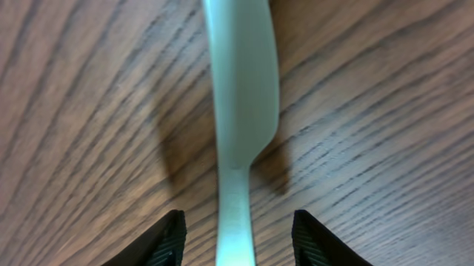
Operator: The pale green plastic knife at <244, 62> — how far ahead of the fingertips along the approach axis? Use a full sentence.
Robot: Moving straight along its axis, the tool tip reaches the level of the pale green plastic knife at <244, 62> after 0.9 centimeters.
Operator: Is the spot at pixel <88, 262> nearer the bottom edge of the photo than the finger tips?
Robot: Yes.
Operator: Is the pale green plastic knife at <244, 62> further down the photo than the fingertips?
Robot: No.
